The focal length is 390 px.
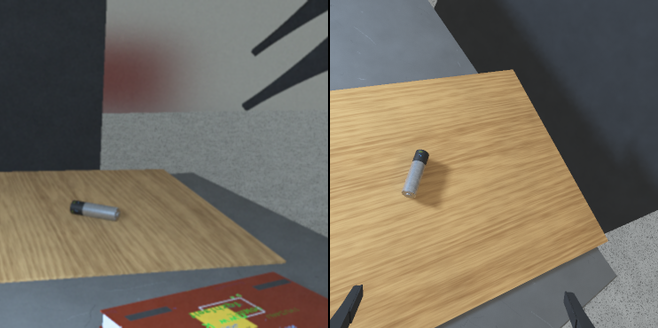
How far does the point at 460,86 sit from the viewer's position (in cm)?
47.3

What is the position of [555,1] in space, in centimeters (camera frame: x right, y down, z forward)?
(12.1, -32.4, 79.3)

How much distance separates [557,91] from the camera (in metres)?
0.87

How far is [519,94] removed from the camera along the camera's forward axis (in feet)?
1.69

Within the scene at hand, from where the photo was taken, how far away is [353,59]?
42.1cm

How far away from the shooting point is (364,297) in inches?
12.29

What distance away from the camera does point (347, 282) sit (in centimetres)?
31.1

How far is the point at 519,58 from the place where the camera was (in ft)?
2.98

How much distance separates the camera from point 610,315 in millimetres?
1233

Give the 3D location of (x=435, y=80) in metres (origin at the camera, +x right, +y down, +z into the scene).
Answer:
(-0.070, -0.099, 0.458)

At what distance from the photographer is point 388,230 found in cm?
34.7

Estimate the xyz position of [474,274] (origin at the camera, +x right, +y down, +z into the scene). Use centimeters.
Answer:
(-1.8, 10.5, 36.8)
